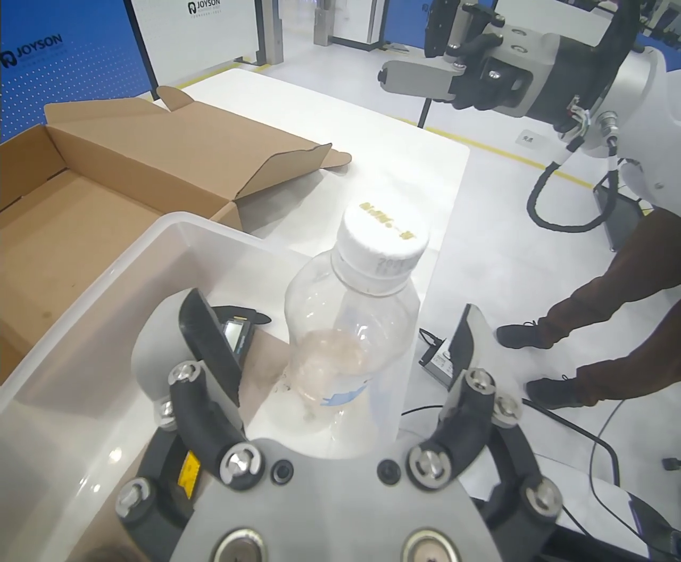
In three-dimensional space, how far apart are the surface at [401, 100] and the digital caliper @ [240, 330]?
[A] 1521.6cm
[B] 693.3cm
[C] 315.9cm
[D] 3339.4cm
[C] 315.9cm

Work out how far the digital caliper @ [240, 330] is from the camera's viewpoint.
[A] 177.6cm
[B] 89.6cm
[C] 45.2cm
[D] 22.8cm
[D] 22.8cm

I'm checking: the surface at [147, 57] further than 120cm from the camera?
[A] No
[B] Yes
[B] Yes

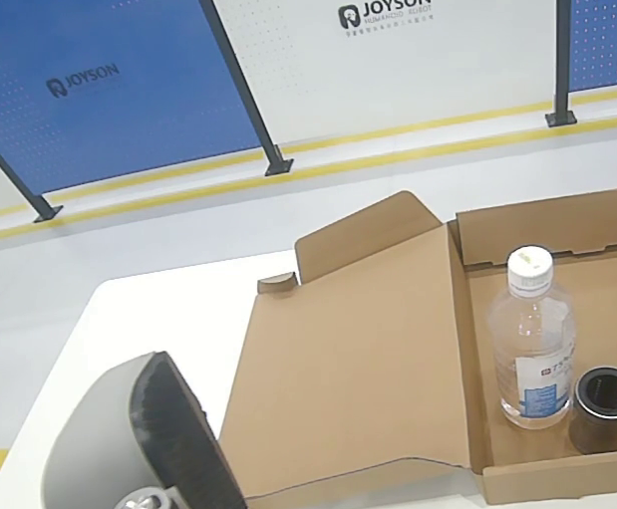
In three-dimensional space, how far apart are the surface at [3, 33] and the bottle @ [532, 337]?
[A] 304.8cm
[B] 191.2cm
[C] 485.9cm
[A] 304.8cm

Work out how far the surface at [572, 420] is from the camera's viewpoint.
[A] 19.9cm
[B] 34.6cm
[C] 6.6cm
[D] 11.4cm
[B] 34.6cm

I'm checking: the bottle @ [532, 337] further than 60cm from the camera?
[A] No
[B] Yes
[A] No

